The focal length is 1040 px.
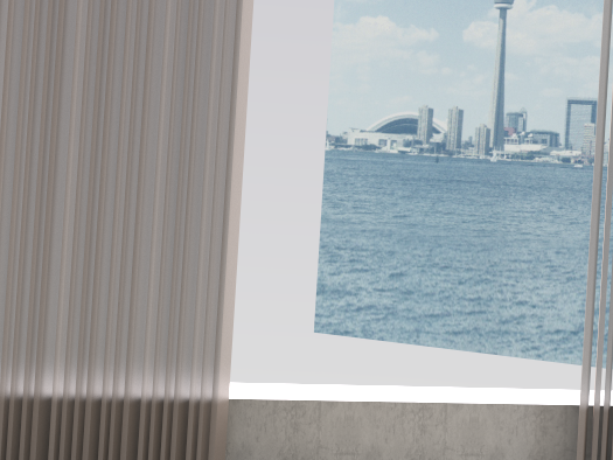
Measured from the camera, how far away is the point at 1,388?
2.51 meters

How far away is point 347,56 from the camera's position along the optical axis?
33406 mm

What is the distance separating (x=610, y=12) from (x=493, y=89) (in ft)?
97.2

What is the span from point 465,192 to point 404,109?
330 centimetres

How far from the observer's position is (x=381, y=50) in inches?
1297

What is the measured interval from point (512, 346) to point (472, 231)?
369 centimetres

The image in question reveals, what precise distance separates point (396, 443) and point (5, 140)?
124cm

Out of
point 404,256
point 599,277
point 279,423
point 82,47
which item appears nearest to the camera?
point 82,47

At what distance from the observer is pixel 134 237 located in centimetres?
253

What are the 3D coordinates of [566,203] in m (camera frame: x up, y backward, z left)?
(0.79, -30.90, -7.86)

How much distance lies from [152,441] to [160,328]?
27 centimetres

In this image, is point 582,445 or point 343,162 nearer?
point 582,445

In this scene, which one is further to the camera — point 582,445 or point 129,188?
point 582,445

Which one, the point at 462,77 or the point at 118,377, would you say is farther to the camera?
the point at 462,77

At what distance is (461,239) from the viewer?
1268 inches

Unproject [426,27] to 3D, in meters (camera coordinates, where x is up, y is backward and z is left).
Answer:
(6.42, -32.34, -3.81)

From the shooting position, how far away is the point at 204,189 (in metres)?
2.53

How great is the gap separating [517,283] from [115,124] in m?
29.9

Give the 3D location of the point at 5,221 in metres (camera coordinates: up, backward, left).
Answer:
(0.02, -2.50, 0.71)

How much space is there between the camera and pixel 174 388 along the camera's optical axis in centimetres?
259

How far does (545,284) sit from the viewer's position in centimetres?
3125

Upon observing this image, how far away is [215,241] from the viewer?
2.55m

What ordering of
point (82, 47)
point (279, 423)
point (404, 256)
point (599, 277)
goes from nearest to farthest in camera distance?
point (82, 47), point (279, 423), point (599, 277), point (404, 256)
